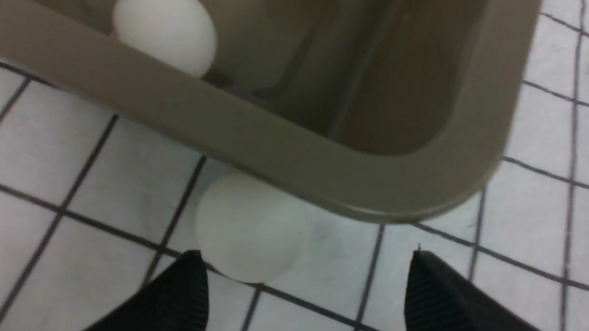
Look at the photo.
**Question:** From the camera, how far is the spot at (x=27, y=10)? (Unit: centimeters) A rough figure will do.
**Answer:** Its depth is about 9 centimeters.

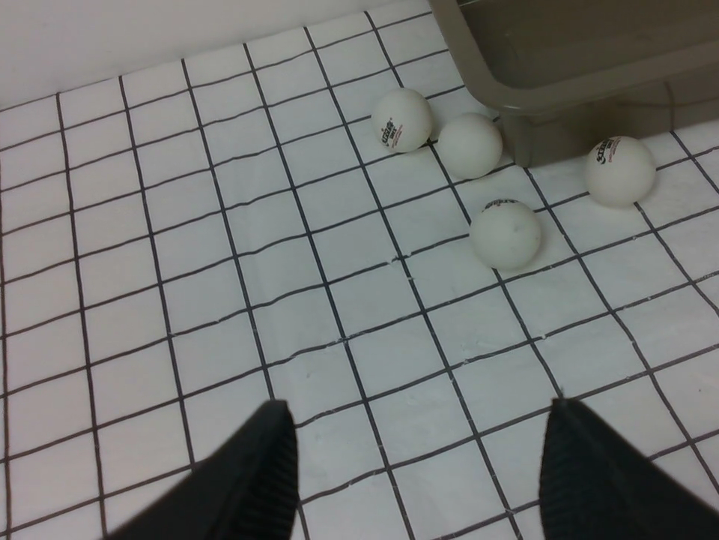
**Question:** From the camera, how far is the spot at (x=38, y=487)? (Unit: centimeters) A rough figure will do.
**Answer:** Its depth is about 37 centimeters.

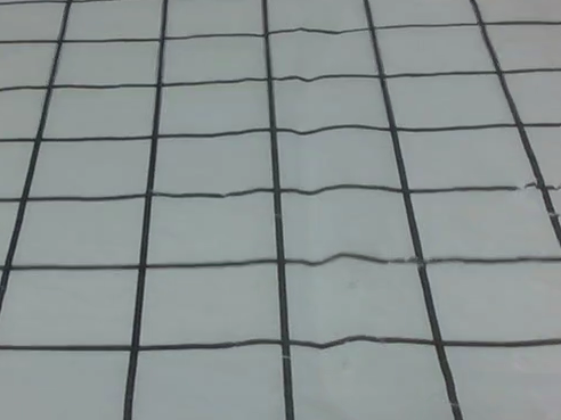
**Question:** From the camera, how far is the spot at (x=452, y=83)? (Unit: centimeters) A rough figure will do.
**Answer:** Its depth is about 44 centimeters.

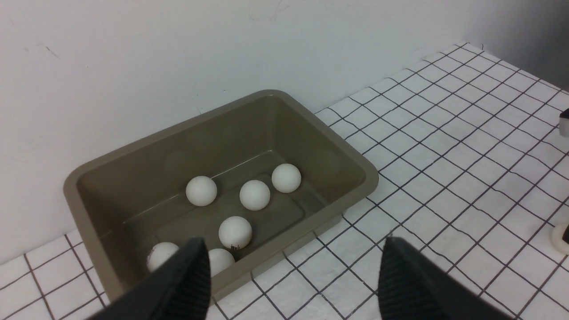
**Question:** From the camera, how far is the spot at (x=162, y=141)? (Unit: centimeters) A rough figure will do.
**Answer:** Its depth is about 49 centimeters.

